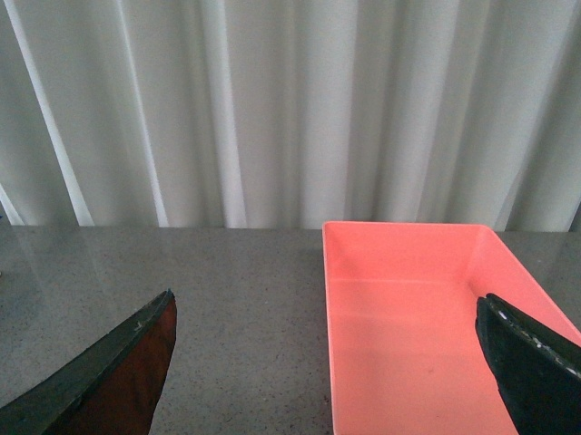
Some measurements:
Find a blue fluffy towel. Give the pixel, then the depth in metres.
Not in frame.
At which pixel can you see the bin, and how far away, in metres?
(x=408, y=317), 0.507 m
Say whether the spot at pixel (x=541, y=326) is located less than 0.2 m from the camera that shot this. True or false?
True.
